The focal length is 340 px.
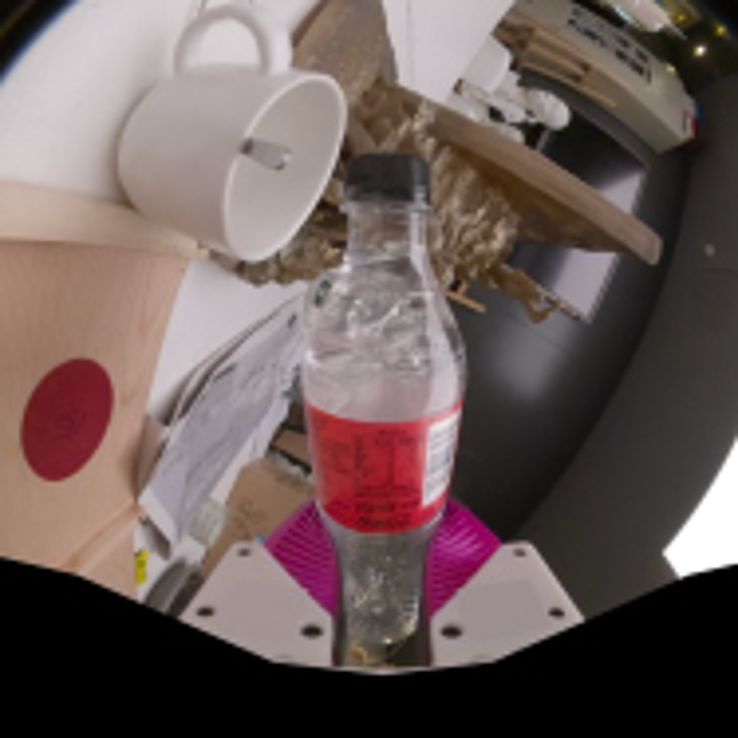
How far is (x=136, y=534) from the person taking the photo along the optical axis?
11.63 inches

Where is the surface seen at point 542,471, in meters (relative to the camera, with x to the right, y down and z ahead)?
(1.390, 0.839, 2.446)

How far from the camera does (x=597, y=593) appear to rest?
4.948ft

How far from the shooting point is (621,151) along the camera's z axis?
166.8 centimetres

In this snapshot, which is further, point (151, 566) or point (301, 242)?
point (151, 566)

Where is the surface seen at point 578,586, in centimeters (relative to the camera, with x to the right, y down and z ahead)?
(144.8, 155.5, 170.8)

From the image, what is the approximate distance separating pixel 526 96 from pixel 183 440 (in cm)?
243.4

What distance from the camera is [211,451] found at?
0.429 meters

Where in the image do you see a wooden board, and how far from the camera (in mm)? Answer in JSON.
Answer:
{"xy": [534, 179], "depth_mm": 273}

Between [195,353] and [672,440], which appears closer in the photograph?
[195,353]

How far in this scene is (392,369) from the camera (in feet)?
0.288

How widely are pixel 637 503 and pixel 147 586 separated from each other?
2.493 m

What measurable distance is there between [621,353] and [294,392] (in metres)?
2.531

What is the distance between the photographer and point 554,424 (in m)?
2.340

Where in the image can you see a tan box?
[41, 357]

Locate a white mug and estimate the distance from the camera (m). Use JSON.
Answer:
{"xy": [234, 144], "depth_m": 0.084}

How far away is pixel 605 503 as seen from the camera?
1869 millimetres

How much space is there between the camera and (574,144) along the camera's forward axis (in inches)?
67.39

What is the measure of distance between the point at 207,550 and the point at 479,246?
2.720ft

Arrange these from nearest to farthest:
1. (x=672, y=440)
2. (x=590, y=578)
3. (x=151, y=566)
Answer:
(x=151, y=566), (x=672, y=440), (x=590, y=578)
